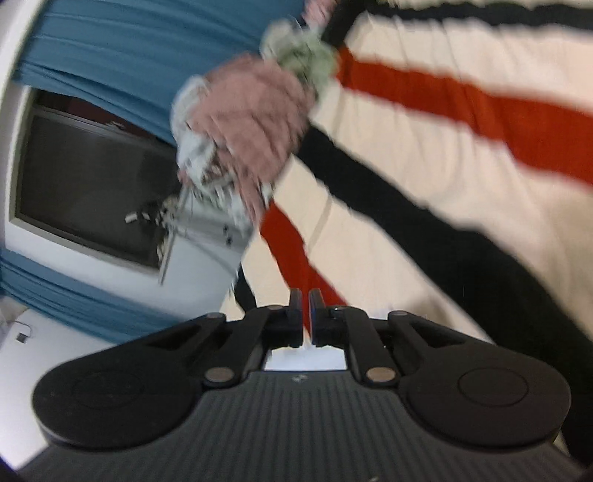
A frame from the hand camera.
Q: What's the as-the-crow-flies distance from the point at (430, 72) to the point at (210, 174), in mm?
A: Approximately 1038 millimeters.
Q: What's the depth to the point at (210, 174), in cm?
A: Approximately 117.6 centimeters.
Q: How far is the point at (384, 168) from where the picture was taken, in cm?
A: Approximately 39.0 centimeters.
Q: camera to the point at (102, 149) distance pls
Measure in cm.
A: Approximately 146.4 centimeters.
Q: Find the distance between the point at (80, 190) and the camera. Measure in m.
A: Approximately 1.501 meters.
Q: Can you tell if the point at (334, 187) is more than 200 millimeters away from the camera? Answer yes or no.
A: Yes.
